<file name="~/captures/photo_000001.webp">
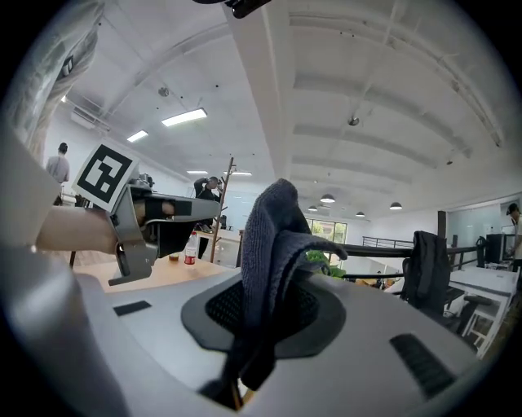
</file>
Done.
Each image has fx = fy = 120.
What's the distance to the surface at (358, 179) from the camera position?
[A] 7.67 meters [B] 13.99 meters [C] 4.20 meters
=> [C] 4.20 meters
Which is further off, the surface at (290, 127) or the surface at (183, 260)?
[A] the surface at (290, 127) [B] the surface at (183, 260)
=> [A] the surface at (290, 127)
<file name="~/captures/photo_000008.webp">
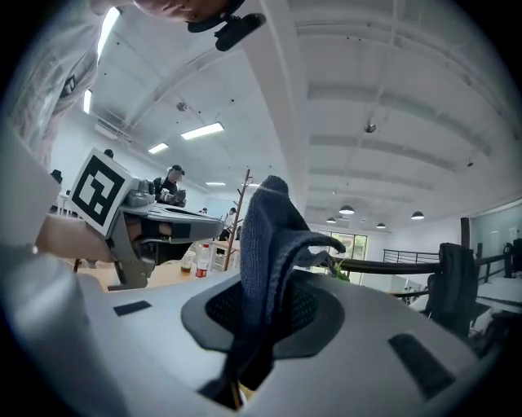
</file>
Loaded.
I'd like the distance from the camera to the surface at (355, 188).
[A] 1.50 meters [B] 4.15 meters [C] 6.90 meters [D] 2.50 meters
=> [B] 4.15 meters
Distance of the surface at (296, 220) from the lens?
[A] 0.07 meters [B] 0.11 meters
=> [B] 0.11 meters
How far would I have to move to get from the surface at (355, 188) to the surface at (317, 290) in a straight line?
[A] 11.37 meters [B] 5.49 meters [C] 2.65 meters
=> [B] 5.49 meters
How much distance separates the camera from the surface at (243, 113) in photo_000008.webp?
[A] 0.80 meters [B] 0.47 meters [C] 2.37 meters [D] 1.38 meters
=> [C] 2.37 meters
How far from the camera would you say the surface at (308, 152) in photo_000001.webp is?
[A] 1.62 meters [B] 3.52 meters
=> [B] 3.52 meters
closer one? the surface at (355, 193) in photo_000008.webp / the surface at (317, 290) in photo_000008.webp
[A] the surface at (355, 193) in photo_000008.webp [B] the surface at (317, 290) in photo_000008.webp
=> [B] the surface at (317, 290) in photo_000008.webp
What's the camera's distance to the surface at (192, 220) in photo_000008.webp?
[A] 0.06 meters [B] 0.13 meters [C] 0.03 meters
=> [B] 0.13 meters
